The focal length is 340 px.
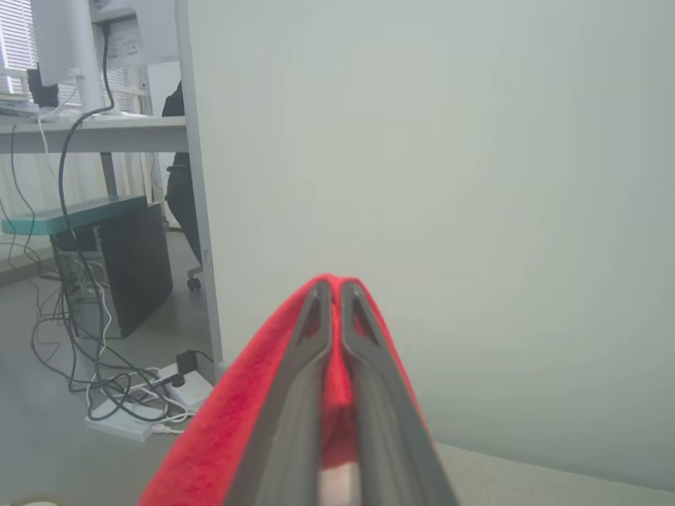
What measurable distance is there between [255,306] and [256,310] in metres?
0.011

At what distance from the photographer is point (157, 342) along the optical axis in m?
1.371

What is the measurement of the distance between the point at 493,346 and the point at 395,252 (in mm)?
238

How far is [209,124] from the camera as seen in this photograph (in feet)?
2.084

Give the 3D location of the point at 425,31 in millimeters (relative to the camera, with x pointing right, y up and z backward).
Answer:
(126, 318, -500)

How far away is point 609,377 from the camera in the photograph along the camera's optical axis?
546 millimetres

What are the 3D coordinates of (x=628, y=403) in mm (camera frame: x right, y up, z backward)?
(491, -254, -548)

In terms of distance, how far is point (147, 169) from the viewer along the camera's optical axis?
2.769m

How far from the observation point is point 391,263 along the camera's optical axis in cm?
60.8

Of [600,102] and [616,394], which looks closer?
[600,102]

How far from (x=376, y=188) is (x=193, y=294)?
154.5cm

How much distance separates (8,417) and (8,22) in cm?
227.7

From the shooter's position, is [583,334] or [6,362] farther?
[6,362]

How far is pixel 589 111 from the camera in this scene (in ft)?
1.537

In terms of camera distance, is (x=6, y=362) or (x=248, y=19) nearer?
(x=248, y=19)

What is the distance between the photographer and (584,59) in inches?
17.91

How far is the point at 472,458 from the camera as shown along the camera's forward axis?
40.7cm

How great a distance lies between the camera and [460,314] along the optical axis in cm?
59.6

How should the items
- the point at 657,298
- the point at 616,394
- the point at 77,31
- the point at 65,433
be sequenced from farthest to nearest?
the point at 65,433
the point at 77,31
the point at 616,394
the point at 657,298

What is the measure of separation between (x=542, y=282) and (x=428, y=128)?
0.992ft

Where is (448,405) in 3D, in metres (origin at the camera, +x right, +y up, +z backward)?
(0.213, -0.293, -0.647)

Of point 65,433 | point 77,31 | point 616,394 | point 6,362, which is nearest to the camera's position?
point 616,394

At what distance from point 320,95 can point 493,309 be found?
1.494 ft
